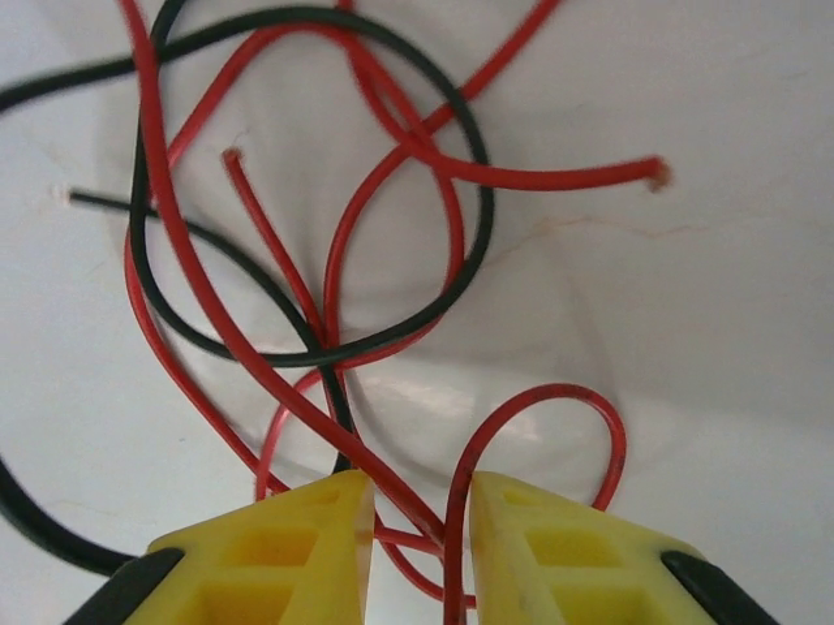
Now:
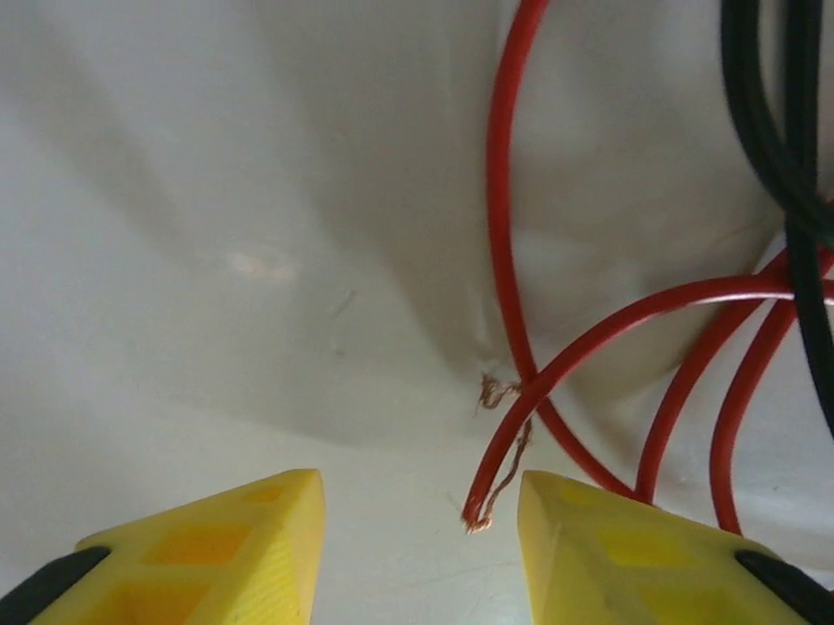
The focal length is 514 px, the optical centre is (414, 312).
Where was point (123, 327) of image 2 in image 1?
out of view
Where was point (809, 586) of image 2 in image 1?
on the gripper
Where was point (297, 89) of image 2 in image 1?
out of view
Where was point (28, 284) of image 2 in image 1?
out of view
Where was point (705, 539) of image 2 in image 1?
on the gripper
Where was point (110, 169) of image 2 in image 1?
out of view
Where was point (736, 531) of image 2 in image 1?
on the gripper
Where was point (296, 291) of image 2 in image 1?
out of view
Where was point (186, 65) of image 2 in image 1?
out of view
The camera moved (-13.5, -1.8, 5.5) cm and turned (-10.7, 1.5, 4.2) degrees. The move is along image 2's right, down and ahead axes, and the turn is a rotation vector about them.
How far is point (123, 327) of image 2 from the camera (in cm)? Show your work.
Same point in image 1: out of view, so can't triangulate
Estimated depth ~ 9.6 cm
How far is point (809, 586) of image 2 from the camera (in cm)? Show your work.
Same point in image 1: it moves with the camera, so can't triangulate
Estimated depth ~ 5.8 cm
